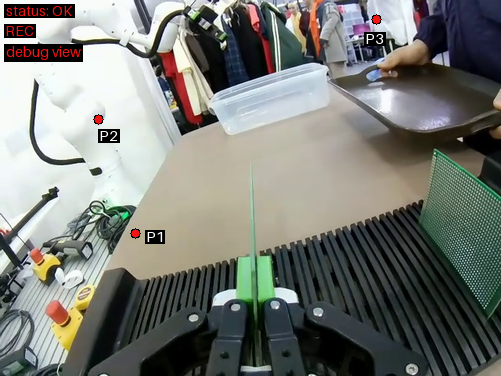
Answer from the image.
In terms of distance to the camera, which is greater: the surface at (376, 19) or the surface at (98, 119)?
surface at (376, 19)
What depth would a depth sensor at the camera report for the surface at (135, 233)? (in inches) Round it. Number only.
17
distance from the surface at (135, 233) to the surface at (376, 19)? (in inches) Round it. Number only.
97
